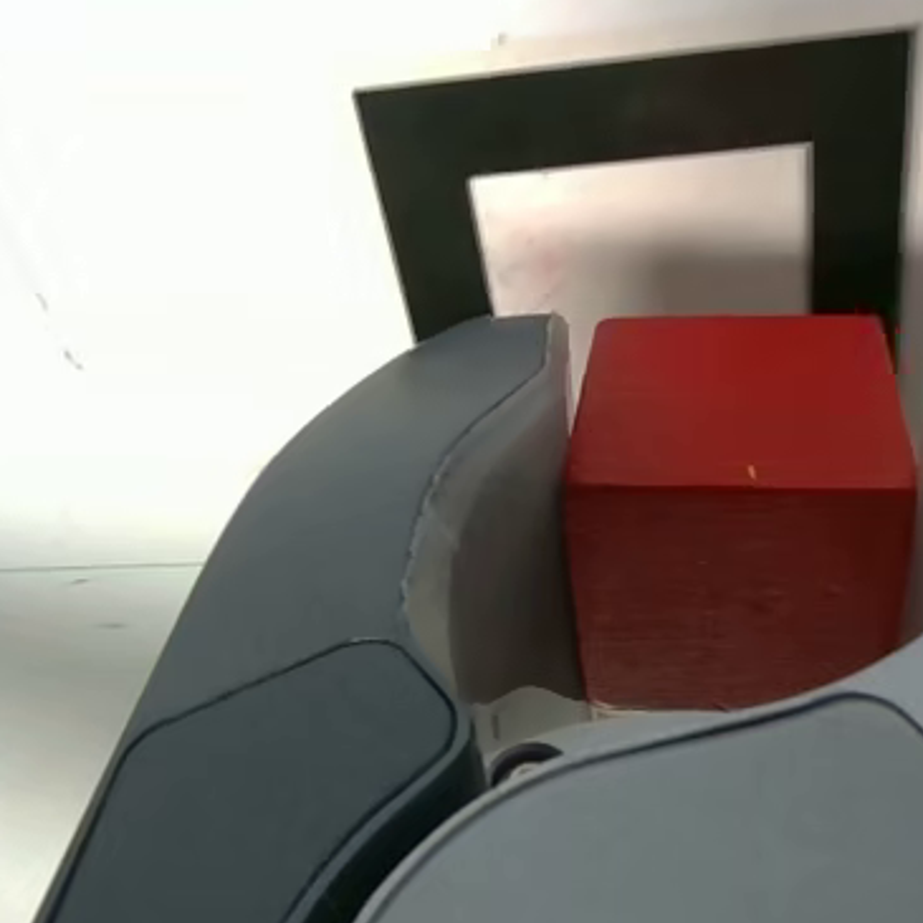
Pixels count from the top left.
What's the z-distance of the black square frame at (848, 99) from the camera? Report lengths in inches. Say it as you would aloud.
seven inches
